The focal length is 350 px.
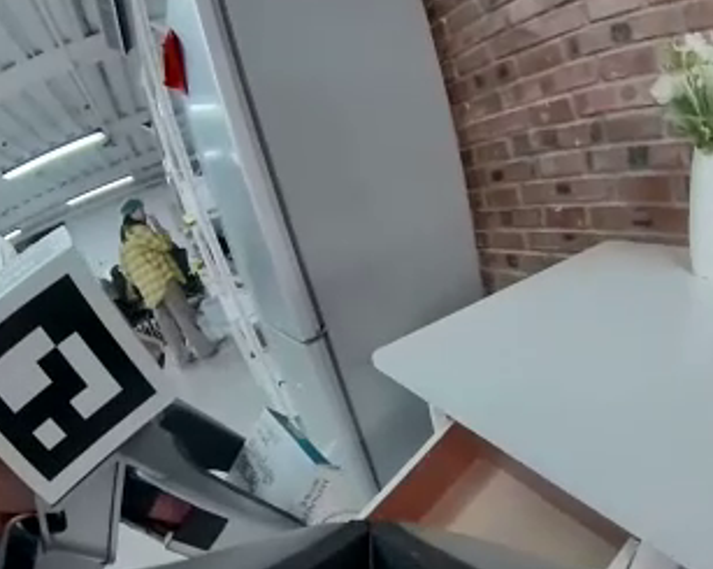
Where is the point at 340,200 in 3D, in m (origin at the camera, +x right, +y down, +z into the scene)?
(-0.035, -0.179, 0.762)

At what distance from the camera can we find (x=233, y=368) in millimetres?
2902

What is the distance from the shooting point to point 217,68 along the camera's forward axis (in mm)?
618

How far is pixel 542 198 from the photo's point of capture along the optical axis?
0.811m

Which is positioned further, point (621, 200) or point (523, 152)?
point (523, 152)

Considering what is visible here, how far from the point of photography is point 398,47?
2.617 ft

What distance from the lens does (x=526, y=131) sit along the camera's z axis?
31.09 inches

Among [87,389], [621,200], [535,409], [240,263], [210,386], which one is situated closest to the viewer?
[87,389]

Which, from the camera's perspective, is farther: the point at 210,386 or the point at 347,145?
the point at 210,386

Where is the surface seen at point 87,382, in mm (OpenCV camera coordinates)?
(-93, 29, 102)

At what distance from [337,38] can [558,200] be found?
2.004 feet

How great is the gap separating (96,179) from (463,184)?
5.288 metres

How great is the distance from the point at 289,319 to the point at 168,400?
0.667m

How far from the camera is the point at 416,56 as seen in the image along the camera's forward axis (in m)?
0.826

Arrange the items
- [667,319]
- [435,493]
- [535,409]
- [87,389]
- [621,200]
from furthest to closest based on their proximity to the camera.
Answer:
[621,200] > [435,493] > [667,319] > [535,409] > [87,389]

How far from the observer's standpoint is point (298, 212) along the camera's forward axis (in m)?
0.719

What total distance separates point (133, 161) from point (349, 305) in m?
5.223

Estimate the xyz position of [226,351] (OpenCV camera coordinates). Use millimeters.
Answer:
(-1292, 634, 3342)

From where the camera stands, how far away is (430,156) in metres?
0.869

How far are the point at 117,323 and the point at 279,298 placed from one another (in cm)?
66.5

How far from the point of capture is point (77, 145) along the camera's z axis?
11.641 ft

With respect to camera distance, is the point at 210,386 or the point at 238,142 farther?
the point at 210,386

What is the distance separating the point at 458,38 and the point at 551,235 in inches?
22.42
